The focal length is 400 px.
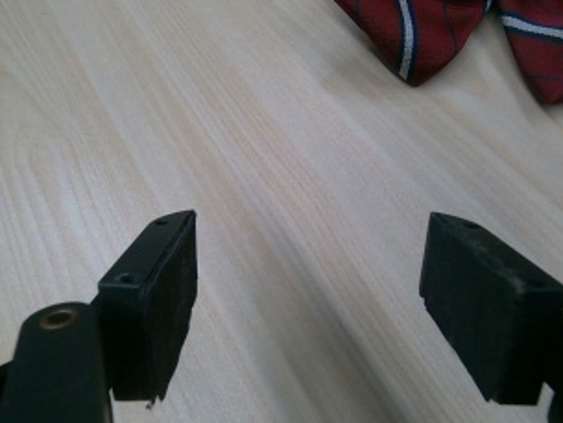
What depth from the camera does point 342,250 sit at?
5.72 inches

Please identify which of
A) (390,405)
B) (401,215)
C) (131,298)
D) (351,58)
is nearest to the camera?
(131,298)

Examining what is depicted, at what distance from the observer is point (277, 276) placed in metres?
0.144

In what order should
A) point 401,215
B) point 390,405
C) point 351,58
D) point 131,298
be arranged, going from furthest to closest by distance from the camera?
1. point 351,58
2. point 401,215
3. point 390,405
4. point 131,298

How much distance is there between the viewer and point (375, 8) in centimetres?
15.0

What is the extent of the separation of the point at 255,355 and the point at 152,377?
70mm

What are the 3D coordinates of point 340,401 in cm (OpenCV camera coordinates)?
(1.9, 6.1, 12.9)

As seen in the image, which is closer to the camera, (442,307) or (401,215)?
(442,307)

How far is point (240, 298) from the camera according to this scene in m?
0.143

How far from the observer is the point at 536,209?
0.471 feet

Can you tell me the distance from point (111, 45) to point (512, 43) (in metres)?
0.175

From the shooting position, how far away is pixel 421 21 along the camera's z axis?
154 mm

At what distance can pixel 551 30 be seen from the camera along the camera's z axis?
0.514 ft

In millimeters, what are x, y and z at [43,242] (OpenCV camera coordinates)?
(-95, 13, 157)

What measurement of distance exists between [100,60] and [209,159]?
0.079 m

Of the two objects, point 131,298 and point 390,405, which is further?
point 390,405

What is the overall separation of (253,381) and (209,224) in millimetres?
58

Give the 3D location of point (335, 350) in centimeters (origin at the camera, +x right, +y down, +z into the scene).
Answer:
(1.8, 4.6, 13.4)

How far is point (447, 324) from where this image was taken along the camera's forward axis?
8.9cm

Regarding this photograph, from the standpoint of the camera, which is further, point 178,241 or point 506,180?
point 506,180

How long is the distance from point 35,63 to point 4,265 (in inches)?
3.90

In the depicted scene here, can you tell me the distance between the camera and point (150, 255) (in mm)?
76

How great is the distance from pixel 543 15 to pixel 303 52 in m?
0.097
